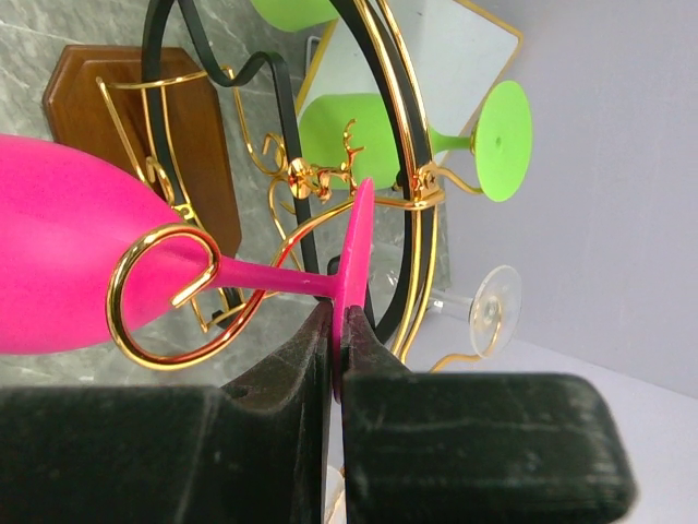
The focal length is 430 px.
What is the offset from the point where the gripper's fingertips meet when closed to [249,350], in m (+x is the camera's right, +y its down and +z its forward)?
(-0.122, 0.090, 0.346)

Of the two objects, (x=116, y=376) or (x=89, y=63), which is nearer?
(x=89, y=63)

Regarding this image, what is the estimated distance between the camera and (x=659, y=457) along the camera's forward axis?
48.1 cm

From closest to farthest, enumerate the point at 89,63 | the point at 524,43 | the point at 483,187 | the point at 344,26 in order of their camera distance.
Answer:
the point at 483,187 → the point at 89,63 → the point at 344,26 → the point at 524,43

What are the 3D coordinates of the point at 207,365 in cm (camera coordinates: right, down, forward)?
(-16.1, 11.4, 45.9)

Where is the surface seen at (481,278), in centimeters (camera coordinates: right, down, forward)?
(21.1, 3.4, 72.7)

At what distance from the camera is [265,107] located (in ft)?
1.47

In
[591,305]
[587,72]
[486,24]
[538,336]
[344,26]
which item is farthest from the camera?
[538,336]

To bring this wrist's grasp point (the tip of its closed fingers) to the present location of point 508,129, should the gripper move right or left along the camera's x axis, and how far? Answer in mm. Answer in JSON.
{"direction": "right", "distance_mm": 103}

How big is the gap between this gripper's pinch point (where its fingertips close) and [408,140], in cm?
7.6

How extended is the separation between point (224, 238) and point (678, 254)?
523mm

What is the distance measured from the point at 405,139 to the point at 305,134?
0.634 feet

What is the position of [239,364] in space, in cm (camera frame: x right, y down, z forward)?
(-13.5, 12.0, 48.9)

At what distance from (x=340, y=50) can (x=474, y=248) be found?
0.43 meters

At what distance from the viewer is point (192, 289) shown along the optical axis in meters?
0.14

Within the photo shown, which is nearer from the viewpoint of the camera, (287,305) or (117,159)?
(117,159)

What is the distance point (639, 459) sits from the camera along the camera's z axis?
0.48m

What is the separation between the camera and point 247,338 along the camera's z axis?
1.608 feet

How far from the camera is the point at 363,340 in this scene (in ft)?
0.36

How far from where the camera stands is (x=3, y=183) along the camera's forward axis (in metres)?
0.12

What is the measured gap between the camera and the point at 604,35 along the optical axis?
0.48 m

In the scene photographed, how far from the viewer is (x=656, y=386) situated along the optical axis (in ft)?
1.88

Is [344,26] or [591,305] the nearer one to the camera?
[344,26]

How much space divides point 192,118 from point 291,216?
0.516ft

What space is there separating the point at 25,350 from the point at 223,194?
0.989ft

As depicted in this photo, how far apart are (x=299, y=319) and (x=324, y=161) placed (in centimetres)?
25.5

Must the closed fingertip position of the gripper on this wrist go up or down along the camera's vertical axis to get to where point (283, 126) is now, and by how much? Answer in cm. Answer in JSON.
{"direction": "up", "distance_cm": 8.9}
